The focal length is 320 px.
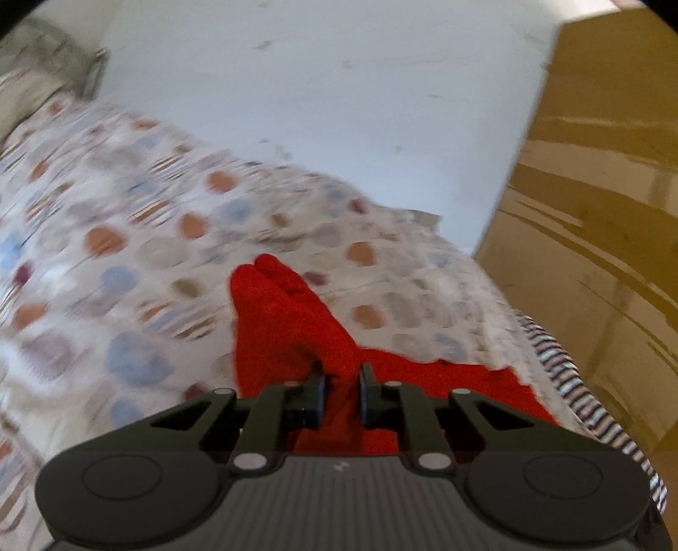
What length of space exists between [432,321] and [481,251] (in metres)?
1.183

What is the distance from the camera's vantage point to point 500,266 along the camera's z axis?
51.97 inches

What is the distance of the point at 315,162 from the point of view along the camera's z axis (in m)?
1.325

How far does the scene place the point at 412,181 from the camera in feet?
4.555

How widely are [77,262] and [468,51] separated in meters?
1.680

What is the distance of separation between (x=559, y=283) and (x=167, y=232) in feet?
3.854

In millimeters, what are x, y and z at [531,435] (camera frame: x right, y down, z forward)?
(47, 36, 63)

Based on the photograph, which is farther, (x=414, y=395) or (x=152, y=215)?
(x=152, y=215)

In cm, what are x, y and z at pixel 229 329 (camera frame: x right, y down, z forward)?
(-11.7, 3.7, 30.9)

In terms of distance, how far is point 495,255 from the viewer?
1371mm

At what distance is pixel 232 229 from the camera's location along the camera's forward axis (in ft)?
1.577

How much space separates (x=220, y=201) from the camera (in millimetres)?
485

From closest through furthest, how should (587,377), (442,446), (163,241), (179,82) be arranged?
(442,446), (163,241), (587,377), (179,82)

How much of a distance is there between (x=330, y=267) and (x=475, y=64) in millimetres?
1411

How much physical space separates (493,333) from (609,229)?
705 millimetres

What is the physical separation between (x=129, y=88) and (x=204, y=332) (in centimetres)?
159.0

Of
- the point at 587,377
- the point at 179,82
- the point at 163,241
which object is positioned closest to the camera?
the point at 163,241

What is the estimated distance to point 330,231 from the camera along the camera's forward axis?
0.569 metres

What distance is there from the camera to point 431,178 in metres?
1.387

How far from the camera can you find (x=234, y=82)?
1.118 meters

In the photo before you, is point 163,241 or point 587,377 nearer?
point 163,241

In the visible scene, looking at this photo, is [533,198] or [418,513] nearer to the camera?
[418,513]

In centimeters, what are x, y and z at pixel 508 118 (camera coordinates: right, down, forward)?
(83.8, -89.0, 124.8)
